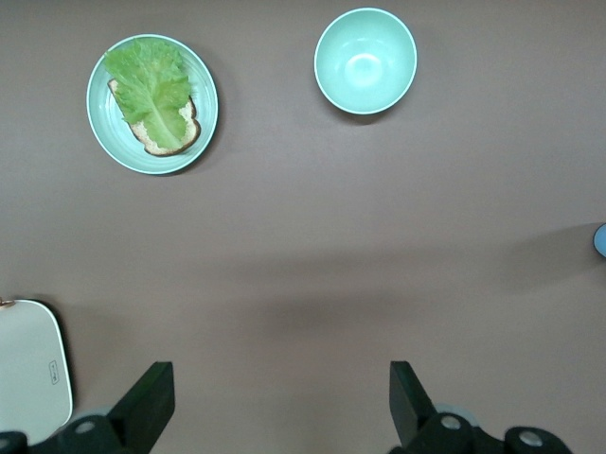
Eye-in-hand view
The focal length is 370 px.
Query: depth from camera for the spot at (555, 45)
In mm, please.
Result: approx. 511mm
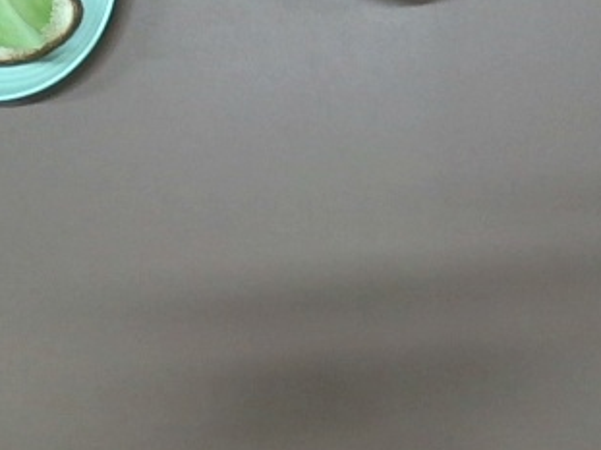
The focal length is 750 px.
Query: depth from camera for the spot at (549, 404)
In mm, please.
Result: approx. 588mm
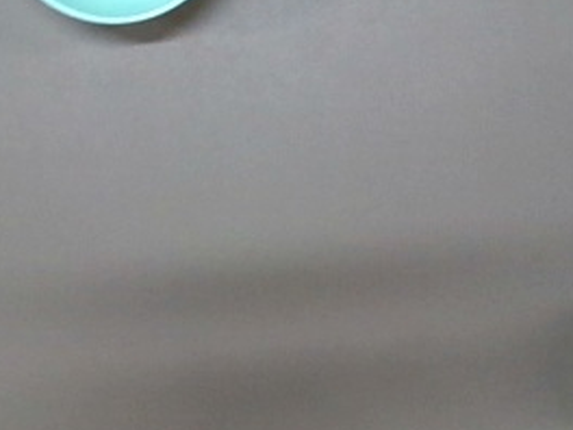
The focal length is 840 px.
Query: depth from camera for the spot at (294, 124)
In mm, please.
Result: approx. 517mm
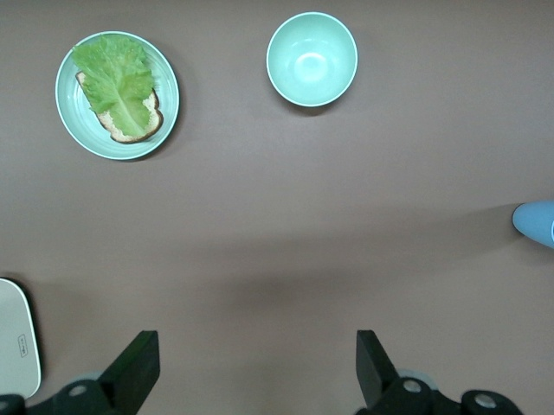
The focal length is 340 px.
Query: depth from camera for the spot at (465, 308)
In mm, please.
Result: approx. 598mm
